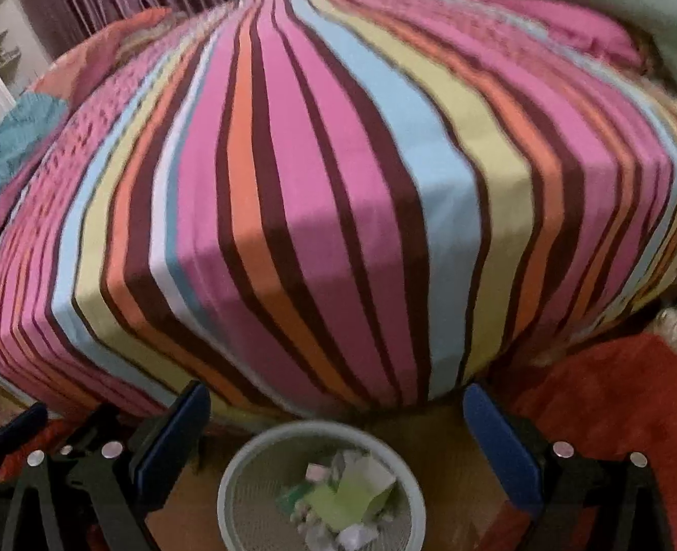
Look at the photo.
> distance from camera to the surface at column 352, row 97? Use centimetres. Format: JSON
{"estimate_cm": 18.4}
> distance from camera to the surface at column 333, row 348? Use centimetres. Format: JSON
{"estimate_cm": 21.7}
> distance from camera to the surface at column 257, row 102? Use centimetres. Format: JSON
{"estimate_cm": 20.6}
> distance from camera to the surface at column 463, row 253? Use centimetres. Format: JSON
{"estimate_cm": 16.4}
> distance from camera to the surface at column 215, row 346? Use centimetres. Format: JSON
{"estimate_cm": 19.8}
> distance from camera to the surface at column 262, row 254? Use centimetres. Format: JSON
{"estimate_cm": 15.6}
